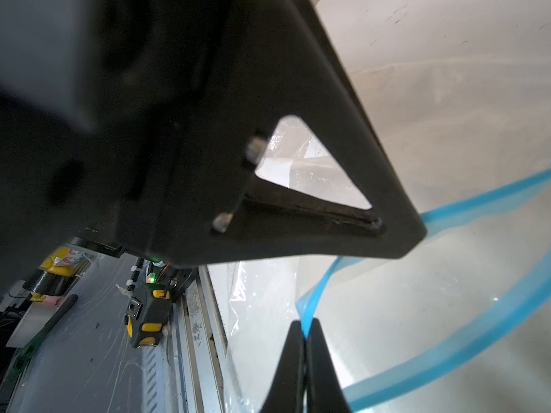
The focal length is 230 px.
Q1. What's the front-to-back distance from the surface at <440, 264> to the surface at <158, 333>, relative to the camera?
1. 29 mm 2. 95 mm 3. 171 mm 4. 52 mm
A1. 3

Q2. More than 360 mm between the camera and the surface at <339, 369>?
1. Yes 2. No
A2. 2

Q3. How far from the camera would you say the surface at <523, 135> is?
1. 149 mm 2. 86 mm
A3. 1

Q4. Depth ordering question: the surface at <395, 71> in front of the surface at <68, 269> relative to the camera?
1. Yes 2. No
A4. 1

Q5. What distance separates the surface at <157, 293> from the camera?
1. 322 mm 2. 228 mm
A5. 1

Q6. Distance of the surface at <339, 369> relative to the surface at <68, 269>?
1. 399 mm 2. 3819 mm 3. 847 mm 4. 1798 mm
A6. 3

